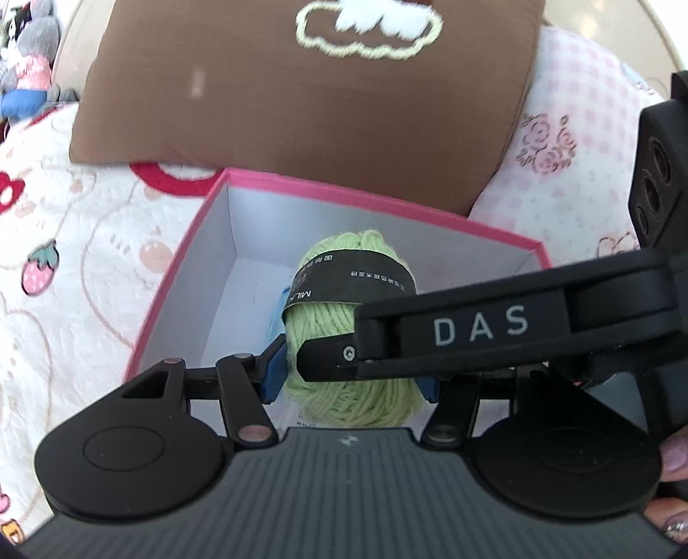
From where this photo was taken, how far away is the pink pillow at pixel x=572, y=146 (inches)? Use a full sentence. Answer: The camera sees the pink pillow at pixel x=572, y=146 at a depth of 10.5 inches.
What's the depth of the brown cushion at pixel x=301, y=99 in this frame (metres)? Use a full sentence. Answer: Along the camera's viewing axis, the brown cushion at pixel x=301, y=99 is 0.302 metres out.
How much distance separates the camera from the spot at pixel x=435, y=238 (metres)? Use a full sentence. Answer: Looking through the camera, the spot at pixel x=435, y=238 is about 0.260 metres away.
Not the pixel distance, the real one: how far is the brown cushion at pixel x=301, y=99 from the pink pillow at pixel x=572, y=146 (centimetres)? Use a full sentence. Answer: Measured in 3D, the distance from the brown cushion at pixel x=301, y=99 to the pink pillow at pixel x=572, y=146 is 29.8 centimetres.
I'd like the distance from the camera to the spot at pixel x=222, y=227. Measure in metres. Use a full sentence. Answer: The depth of the spot at pixel x=222, y=227 is 0.243 metres.
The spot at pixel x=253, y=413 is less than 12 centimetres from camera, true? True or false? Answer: true
